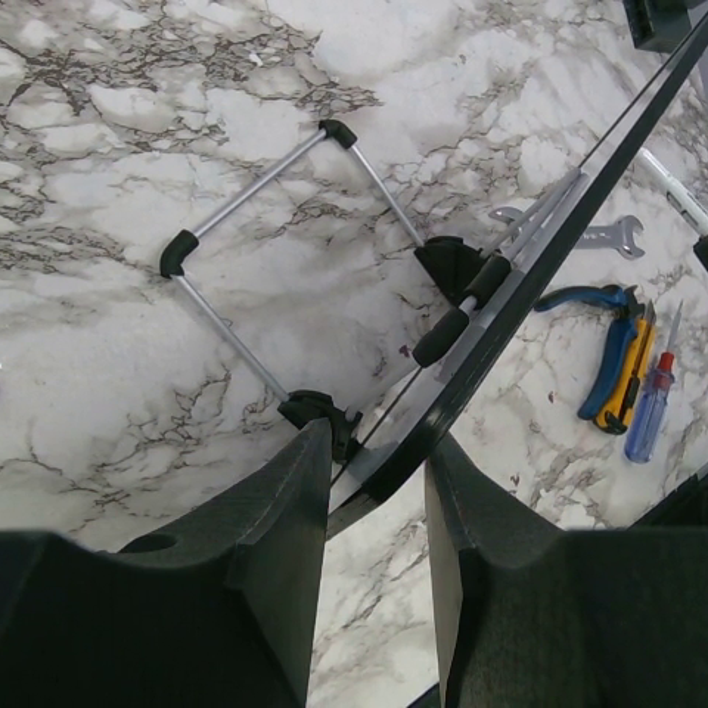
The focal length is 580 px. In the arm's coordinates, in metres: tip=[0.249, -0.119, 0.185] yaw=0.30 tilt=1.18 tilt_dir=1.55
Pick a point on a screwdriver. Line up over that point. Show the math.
Screwdriver: at (649, 416)
Going straight down, the gripper lands at: (176, 455)
Error right in the image ≈ 0.415 m
Error up in the image ≈ 0.042 m
Image right, in the arm's axes = (cos(yaw), sin(yaw)) = (cos(0.30), sin(0.30)) = (0.955, 0.296)
Image up, in the arm's axes = (-sin(yaw), cos(yaw)) = (-0.296, 0.955)
Move = error right · image right + error up · image up = 0.415 · (0.955, 0.296) + 0.042 · (-0.296, 0.955) = (0.384, 0.163) m
Target = tip + move = (0.249, -0.119) + (0.384, 0.163) = (0.633, 0.044) m
Distance to move = √(0.384² + 0.163²) = 0.417 m
Already lined up (within 0.02 m)? 0.417 ≥ 0.02, so no
